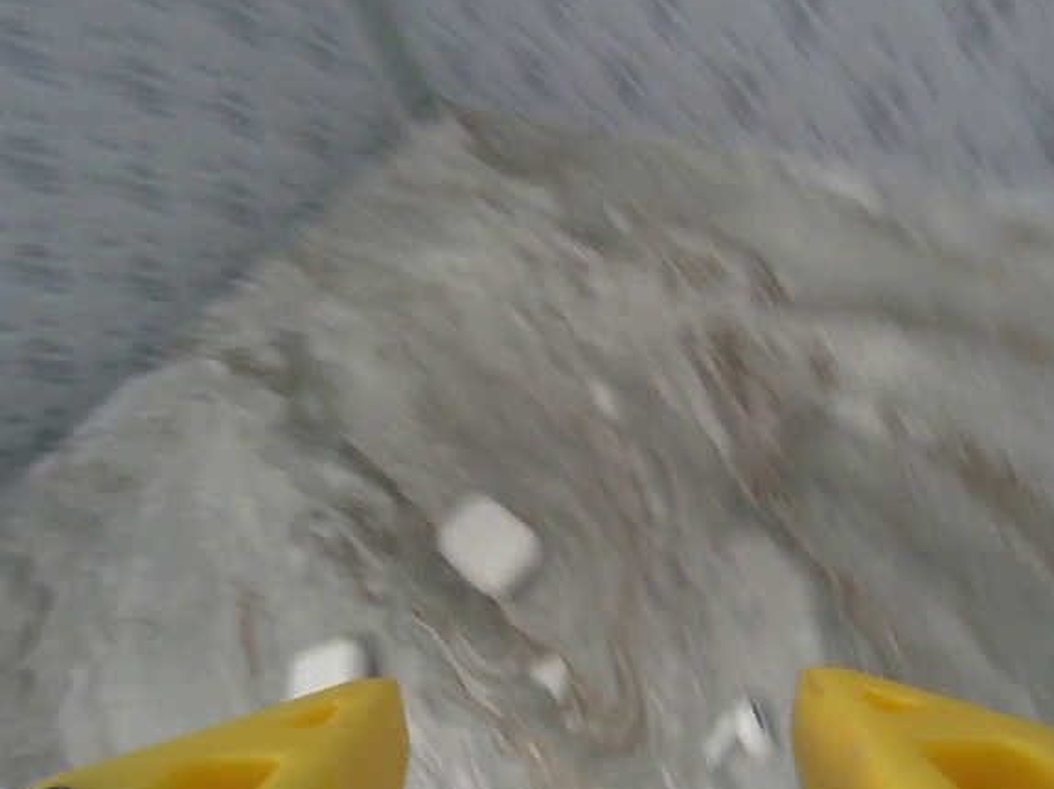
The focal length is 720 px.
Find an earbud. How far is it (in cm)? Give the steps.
Position in the image: (742, 727)
Endpoints: (709, 735), (769, 726)
Apparent span = √((769 - 709)² + (735 - 726)²) = 61 px
Physical span ≈ 2.7 cm
Distance from the camera = focal length · physical span / apparent span = 720 · 2.7 / 61 = 31.9 cm
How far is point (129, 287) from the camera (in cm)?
68.9
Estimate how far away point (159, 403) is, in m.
0.618
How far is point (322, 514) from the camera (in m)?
0.482
